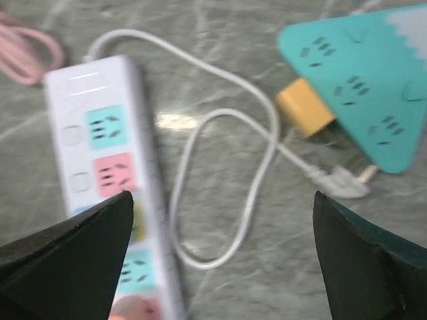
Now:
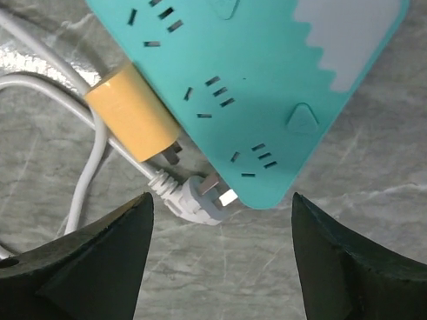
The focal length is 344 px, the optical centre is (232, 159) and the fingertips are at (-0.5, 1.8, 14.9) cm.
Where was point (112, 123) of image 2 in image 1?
[298, 107]
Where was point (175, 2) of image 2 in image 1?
[329, 40]
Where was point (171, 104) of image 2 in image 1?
[327, 99]
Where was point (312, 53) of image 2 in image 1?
[410, 51]
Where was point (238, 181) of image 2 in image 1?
[376, 149]
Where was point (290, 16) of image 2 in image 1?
[394, 33]
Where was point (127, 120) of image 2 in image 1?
[304, 103]
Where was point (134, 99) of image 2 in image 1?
[309, 92]
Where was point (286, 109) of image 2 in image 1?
[401, 87]
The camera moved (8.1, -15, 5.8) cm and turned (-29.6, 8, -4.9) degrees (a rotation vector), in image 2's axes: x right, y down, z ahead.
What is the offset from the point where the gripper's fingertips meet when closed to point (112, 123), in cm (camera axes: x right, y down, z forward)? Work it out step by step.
Match in image 1: (298, 107)
Lens distortion: small
With the camera's turn undone = (298, 107) rotated by (29.6, -8, 4.9) degrees = (272, -102)
Shift in y = -102 - 123 = -225 px
Pixels from centre = -102 - 159 = -261 px
Depth = (focal length × move down - pixels from centre × move ahead) / shift = (344 × (-15) - (-261) × 5.8) / (-225) = (-5160 - (-1513.8)) / (-225) = -3646.2 / (-225) = 16.2 cm
Right of the camera = (x - centre x) × depth / focal length = (112 - 232) × 16.2 / 344 = -5.7 cm
Down from the camera = (y - centre y) × depth / focal length = (123 - 159) × 16.2 / 344 = -1.7 cm
Offset = (right, down, depth) - fingertips = (-5.7, -1.7, 16.2) - (-0.5, 1.8, 14.9) = (-5.2, -3.5, 1.3) cm
Is that point where the fingertips would close? no
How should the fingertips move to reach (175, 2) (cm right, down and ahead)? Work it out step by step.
Match in image 1: (329, 40)
Lens distortion: small
With the camera's turn undone = (329, 40) rotated by (29.6, -8, 4.9) degrees = (329, -208)
Shift in y = -208 - 2 = -210 px
Pixels from centre = -208 - 159 = -367 px
Depth = (focal length × move down - pixels from centre × move ahead) / shift = (344 × (-15) - (-367) × 5.8) / (-210) = (-5160 - (-2128.6)) / (-210) = -3031.4 / (-210) = 14.4 cm
Right of the camera = (x - centre x) × depth / focal length = (175 - 232) × 14.4 / 344 = -2.4 cm
Down from the camera = (y - centre y) × depth / focal length = (2 - 159) × 14.4 / 344 = -6.6 cm
Offset = (right, down, depth) - fingertips = (-2.4, -6.6, 14.4) - (-0.5, 1.8, 14.9) = (-1.9, -8.4, -0.5) cm
Is that point where the fingertips would close? no
